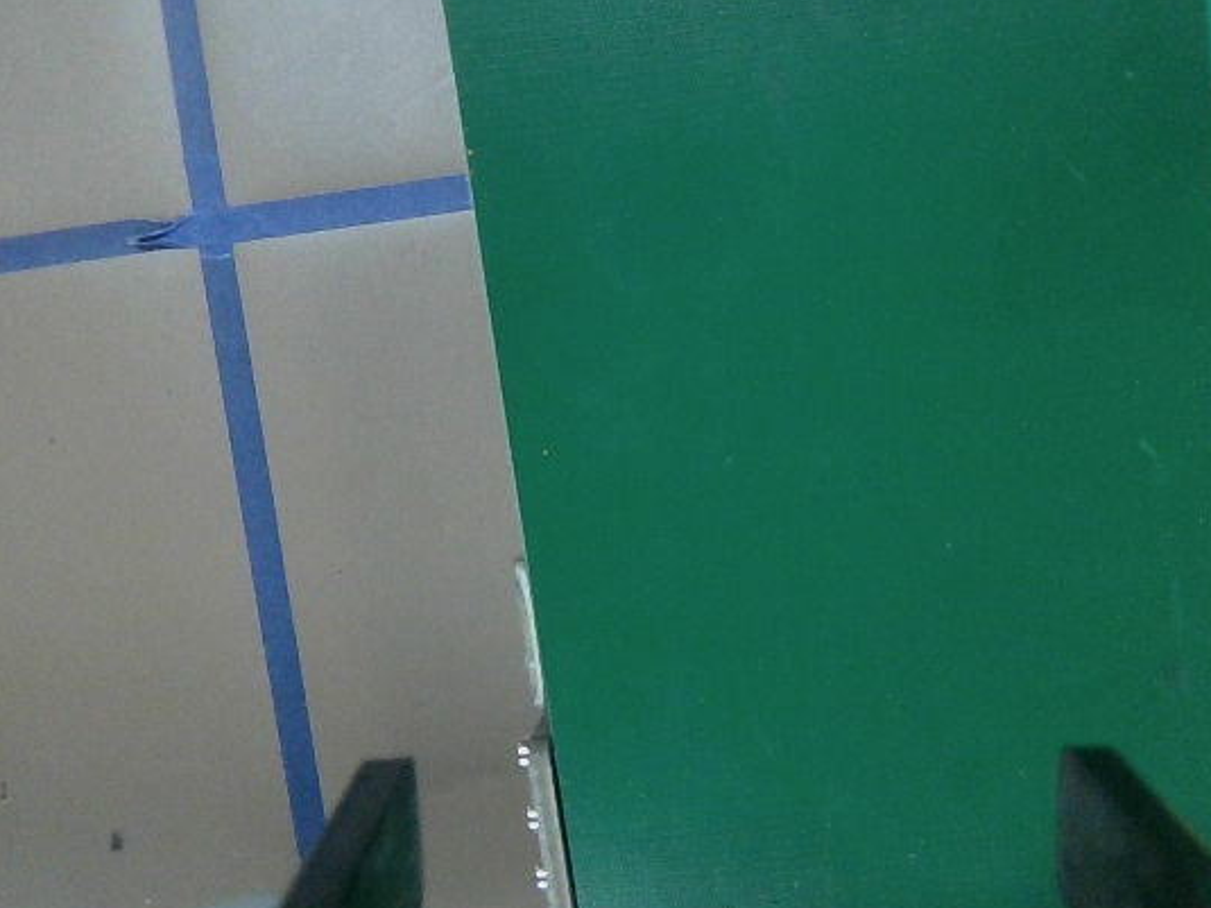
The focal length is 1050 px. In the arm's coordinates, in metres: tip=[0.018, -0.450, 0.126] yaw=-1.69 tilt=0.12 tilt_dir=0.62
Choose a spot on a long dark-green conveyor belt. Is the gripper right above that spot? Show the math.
Long dark-green conveyor belt: at (843, 139)
Going straight down, the gripper lands at: (735, 664)
Error right in the image ~ 0.023 m
Error up in the image ~ 0.109 m
Image right, in the arm's axes = (cos(yaw), sin(yaw)) = (cos(-1.69), sin(-1.69)) = (-0.119, -0.993)
Image up, in the arm's axes = (-sin(yaw), cos(yaw)) = (0.993, -0.119)
Move = error right * image right + error up * image up = 0.023 * (-0.119, -0.993) + 0.109 * (0.993, -0.119) = (0.105, -0.036) m
Target = tip + move = (0.018, -0.450) + (0.105, -0.036) = (0.123, -0.486) m
Length of the move = sqrt(0.105**2 + (-0.036)**2) = 0.111 m
Lined up (within 0.02 m)? 0.111 >= 0.02, so no
